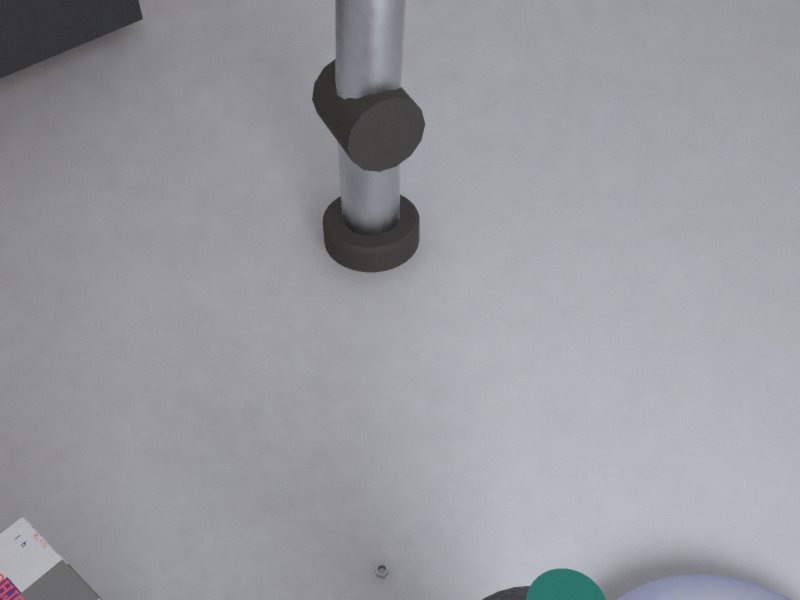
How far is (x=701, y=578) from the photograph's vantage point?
62.8 cm

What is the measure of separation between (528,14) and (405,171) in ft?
1.316

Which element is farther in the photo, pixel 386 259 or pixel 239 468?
pixel 386 259

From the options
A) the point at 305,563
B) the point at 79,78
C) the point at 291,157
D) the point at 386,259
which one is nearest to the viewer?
the point at 305,563

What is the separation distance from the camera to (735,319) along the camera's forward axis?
826 mm

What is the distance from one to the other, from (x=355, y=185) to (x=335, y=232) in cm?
6.6

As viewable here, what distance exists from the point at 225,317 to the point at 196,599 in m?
0.282

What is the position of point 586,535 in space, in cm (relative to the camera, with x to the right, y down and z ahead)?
(14.6, 18.5, 67.0)

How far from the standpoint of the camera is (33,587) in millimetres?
428

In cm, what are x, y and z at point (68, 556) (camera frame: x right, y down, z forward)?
(-25.6, 19.8, 65.8)

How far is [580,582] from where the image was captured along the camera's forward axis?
0.319 m

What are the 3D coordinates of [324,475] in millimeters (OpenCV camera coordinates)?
(-63, 145, 707)

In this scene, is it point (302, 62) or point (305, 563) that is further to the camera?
point (302, 62)

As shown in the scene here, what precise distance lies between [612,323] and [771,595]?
0.940ft

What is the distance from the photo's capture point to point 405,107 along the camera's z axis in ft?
2.443

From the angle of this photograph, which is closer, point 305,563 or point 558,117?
point 305,563

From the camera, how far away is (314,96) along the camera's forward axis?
31.10 inches

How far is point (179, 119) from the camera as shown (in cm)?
105.1

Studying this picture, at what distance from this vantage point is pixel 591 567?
65.2 cm

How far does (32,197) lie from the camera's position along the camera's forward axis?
37.39 inches

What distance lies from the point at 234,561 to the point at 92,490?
0.455 feet

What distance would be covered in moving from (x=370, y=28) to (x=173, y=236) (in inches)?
13.40

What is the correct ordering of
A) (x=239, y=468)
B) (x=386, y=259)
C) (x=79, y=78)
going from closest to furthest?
(x=239, y=468)
(x=386, y=259)
(x=79, y=78)
